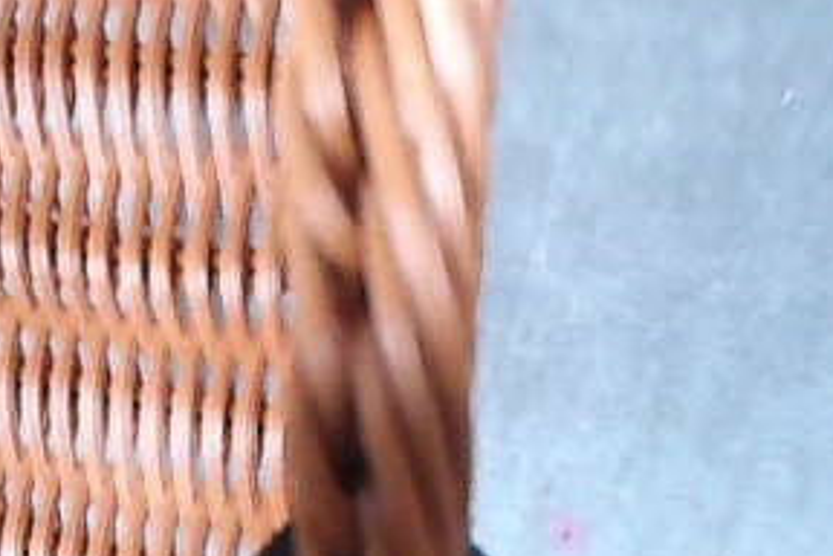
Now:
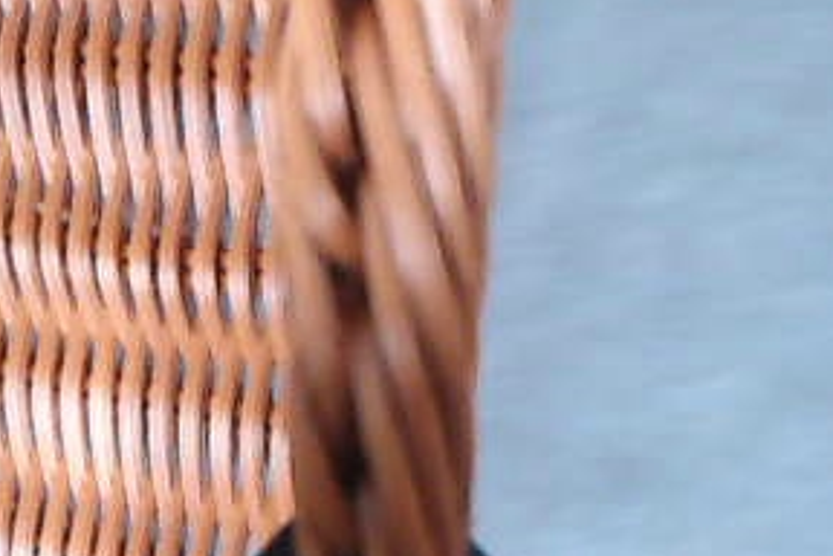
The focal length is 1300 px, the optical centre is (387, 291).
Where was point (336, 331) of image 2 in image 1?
moved
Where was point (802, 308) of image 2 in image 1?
out of view
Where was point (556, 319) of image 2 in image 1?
out of view
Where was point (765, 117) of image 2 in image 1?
hidden
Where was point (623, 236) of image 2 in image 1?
out of view
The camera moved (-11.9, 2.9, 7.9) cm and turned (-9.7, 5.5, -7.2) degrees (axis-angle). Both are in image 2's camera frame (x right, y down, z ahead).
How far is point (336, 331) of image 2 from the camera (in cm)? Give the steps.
In image 1: it moved, so can't triangulate
Depth ≈ 9.3 cm
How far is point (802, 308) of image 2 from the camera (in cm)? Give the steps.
In image 1: out of view, so can't triangulate
Depth ≈ 26.1 cm
